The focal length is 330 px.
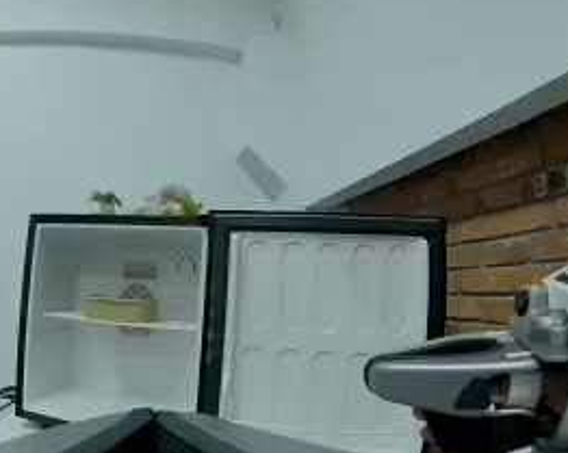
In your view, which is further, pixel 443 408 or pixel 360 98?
pixel 360 98

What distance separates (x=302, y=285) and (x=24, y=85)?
1300 millimetres

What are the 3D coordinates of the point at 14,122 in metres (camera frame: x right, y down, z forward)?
(-0.983, -0.442, 0.941)

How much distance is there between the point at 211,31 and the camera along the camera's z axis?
133.5 cm

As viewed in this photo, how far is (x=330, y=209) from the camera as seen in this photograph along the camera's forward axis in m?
1.21

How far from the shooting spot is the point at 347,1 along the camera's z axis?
1.02 meters

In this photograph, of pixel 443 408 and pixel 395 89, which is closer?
pixel 443 408

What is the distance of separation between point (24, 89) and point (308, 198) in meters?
1.19

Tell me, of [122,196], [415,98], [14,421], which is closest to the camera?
[14,421]

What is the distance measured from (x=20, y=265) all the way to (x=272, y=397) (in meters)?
0.96

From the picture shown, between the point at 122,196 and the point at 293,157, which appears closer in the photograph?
the point at 122,196

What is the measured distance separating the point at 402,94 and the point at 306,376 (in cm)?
68.6

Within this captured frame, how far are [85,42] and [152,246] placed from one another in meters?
1.03

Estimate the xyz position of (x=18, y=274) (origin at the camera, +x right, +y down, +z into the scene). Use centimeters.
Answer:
(-88.8, 15.5, 85.6)

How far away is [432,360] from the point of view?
195 millimetres

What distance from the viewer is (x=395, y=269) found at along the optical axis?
0.57 metres

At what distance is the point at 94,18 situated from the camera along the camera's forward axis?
111.7 cm

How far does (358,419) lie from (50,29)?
1640 mm

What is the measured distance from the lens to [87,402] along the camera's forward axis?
0.59 metres

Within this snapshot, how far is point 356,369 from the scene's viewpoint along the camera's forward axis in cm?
53.5

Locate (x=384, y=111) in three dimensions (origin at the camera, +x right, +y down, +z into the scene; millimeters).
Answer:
(271, -295, 890)

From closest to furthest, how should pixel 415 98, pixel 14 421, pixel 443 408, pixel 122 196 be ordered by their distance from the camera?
1. pixel 443 408
2. pixel 14 421
3. pixel 415 98
4. pixel 122 196

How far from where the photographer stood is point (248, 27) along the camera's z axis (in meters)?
1.42
